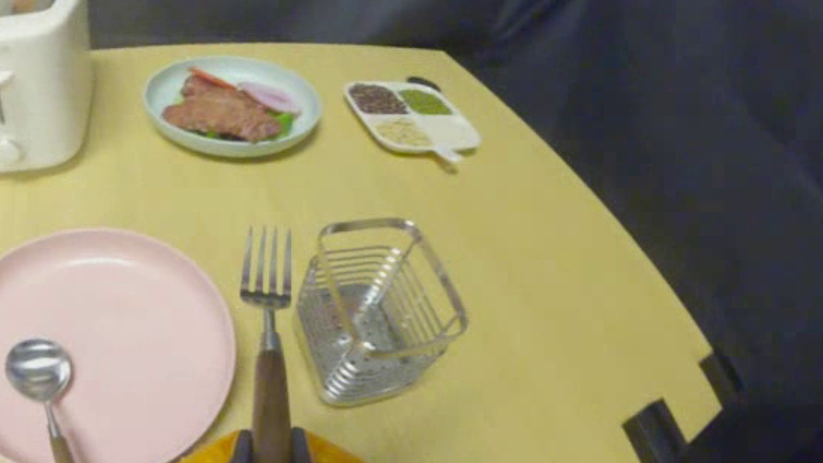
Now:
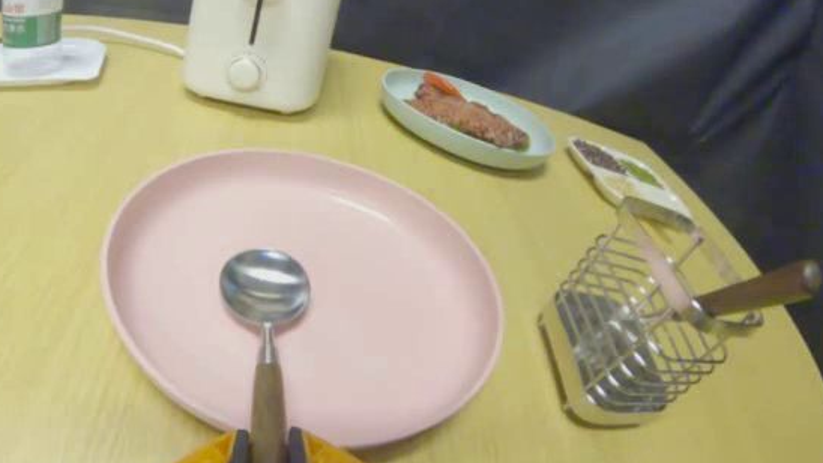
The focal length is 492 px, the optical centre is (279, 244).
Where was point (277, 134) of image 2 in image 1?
[54, 187]
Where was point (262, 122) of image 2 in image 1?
[39, 181]
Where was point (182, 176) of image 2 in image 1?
out of view
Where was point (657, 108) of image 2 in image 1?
[452, 15]
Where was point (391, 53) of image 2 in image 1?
[169, 31]
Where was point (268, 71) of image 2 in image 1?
[26, 141]
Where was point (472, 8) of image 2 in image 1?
out of view
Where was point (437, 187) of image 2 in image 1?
[199, 201]
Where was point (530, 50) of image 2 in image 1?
out of view
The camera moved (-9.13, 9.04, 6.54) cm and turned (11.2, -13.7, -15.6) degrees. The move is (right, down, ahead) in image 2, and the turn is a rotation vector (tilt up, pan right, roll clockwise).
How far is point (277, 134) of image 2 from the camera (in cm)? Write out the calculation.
In image 1: (54, 187)
Lens distortion: too large to triangulate
Depth ≈ 39.0 cm
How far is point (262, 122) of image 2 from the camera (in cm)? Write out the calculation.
In image 1: (39, 181)
Lens distortion: too large to triangulate
Depth ≈ 40.2 cm
